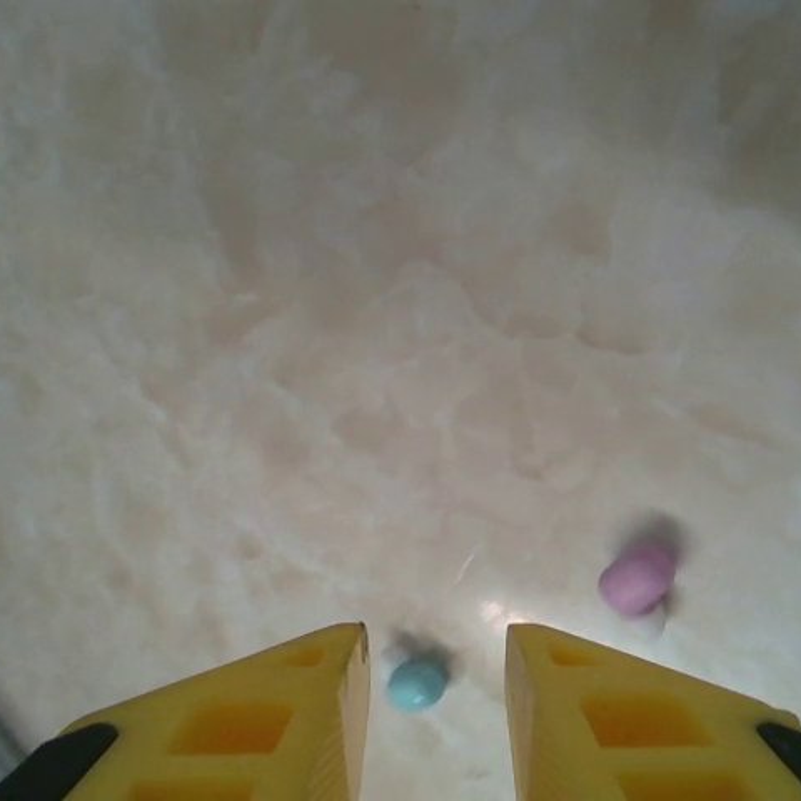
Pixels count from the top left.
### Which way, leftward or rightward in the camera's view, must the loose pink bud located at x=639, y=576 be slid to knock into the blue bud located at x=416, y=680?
Leftward

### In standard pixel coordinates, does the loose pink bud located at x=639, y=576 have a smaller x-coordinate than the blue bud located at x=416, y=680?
No

